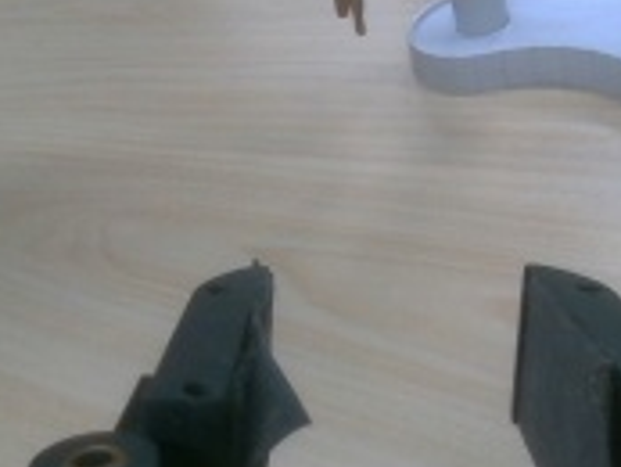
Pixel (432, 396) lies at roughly 189 millimeters from the camera.
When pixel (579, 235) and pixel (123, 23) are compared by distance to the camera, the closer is pixel (579, 235).
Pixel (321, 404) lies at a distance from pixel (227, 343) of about 119 millimeters.
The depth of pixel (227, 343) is 84 millimeters.
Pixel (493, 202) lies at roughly 238 millimeters from the camera.
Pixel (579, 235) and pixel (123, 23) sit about 321 millimeters from each other.
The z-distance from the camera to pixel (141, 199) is 303 millimeters.
